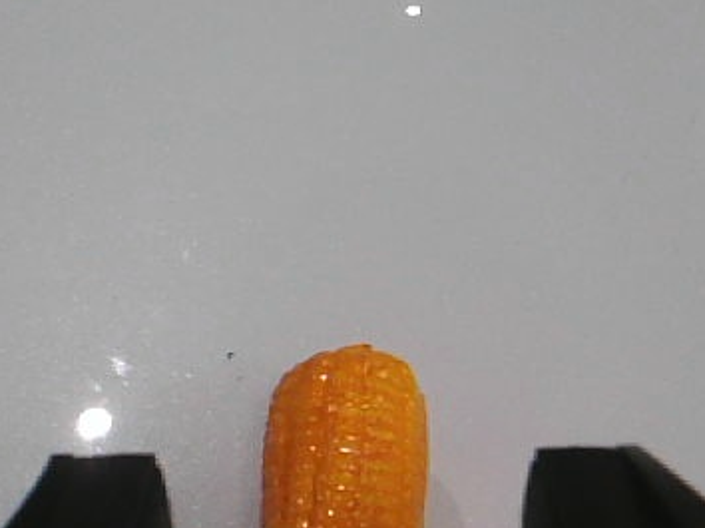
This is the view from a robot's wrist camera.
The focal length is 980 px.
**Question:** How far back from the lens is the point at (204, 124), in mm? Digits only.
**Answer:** 382

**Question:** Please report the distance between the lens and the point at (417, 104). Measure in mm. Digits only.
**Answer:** 392

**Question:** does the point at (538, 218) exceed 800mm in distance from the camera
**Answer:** no

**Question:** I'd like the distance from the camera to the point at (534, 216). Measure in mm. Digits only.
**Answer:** 356

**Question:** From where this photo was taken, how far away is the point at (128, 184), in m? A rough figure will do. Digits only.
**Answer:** 0.36

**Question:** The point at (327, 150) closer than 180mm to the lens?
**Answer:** no

